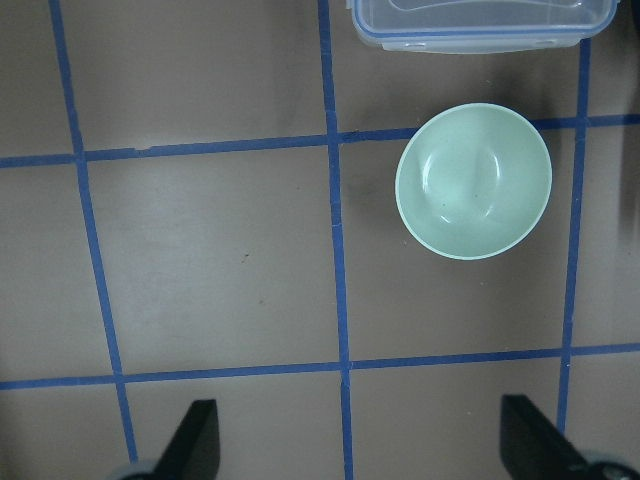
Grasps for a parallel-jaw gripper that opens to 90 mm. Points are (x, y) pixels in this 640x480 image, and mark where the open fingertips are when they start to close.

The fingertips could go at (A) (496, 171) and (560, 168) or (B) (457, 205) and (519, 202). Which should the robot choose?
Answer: A

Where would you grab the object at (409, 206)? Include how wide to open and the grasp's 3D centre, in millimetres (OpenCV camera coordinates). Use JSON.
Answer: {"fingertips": [[433, 258], [452, 211]], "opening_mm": 49, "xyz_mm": [114, -5, 439]}

